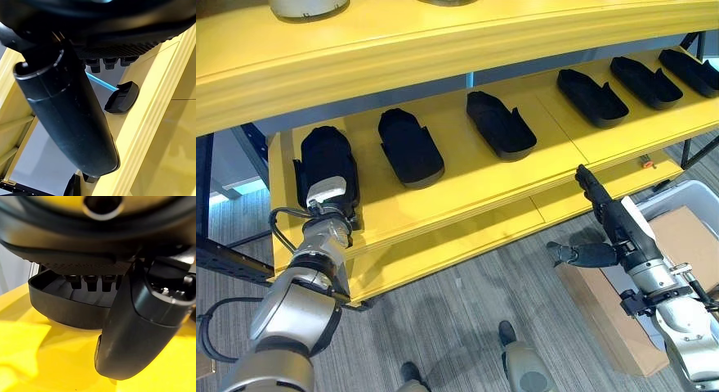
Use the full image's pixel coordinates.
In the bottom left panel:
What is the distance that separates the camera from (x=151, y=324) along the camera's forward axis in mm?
53

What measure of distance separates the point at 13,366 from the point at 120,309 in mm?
126

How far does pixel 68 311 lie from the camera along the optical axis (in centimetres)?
14.3

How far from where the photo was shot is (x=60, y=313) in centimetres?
14.6

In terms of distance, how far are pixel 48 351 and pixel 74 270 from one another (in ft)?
0.328

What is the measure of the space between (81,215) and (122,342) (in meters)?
0.060

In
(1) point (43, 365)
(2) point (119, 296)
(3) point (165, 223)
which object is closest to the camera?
(3) point (165, 223)

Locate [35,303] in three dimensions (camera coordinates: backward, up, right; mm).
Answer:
(-153, -13, -76)

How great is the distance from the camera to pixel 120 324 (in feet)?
0.203

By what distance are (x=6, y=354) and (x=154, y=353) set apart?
5.87 inches

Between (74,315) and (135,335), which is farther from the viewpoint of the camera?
(74,315)

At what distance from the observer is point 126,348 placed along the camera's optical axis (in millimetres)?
63

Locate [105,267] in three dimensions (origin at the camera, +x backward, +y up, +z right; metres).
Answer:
(-0.074, 0.016, 0.005)

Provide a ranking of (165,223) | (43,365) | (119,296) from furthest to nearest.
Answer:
1. (43,365)
2. (119,296)
3. (165,223)

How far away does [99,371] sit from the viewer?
0.086 meters

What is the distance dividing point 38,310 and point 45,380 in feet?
0.252

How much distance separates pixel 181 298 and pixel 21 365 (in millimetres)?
148

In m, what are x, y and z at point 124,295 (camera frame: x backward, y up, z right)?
(-0.060, -0.001, 0.013)

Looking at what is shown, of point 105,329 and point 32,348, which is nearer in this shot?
point 105,329

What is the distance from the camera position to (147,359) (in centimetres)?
6.5

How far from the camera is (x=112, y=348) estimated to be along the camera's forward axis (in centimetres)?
6.9

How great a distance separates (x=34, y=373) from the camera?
0.374ft

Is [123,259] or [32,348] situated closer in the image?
[123,259]
